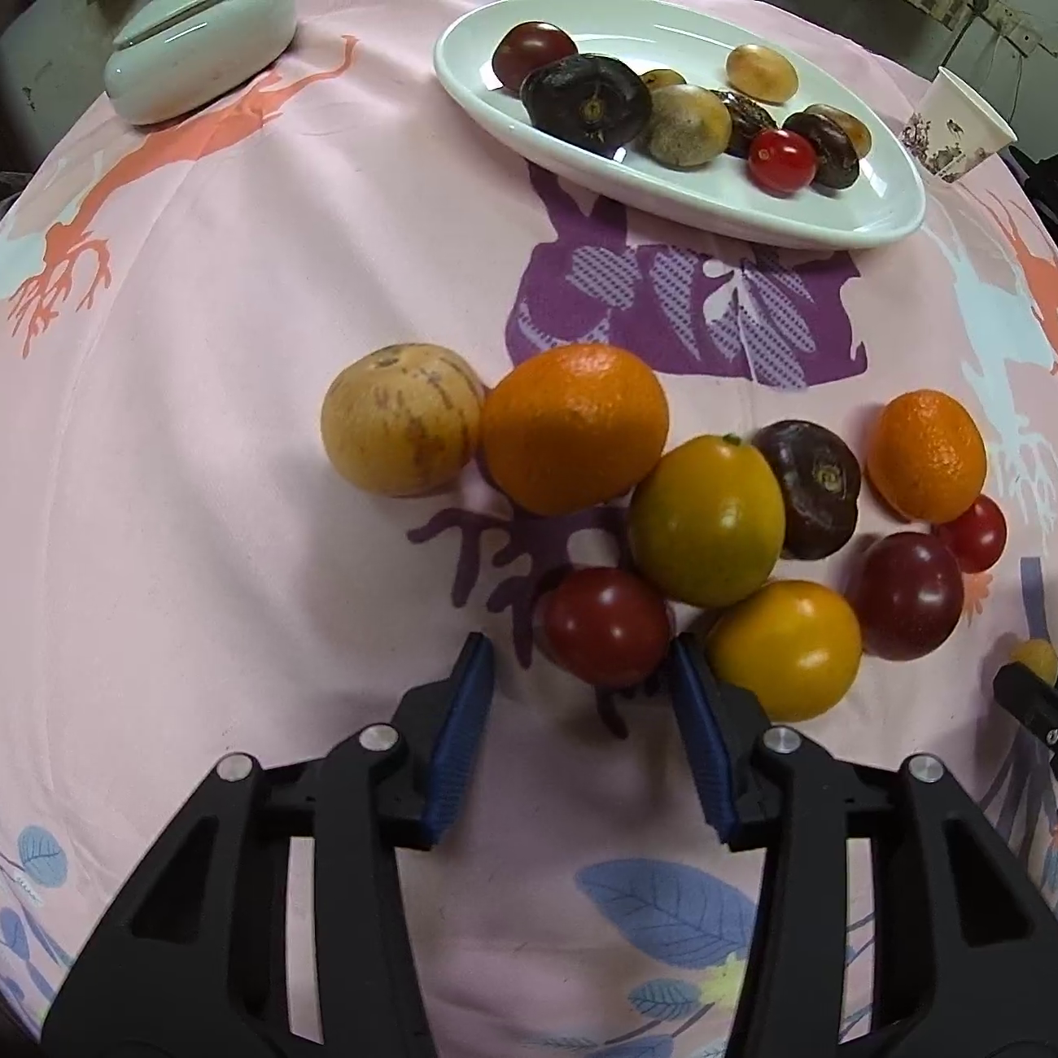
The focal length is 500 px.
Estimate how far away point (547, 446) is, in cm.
10.4
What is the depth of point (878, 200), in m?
0.184
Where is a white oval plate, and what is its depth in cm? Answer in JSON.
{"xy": [863, 216], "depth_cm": 18.2}
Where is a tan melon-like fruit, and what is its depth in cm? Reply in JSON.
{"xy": [396, 428], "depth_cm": 10.1}
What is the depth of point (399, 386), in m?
0.101
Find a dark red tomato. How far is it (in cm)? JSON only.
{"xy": [603, 622], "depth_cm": 11.0}
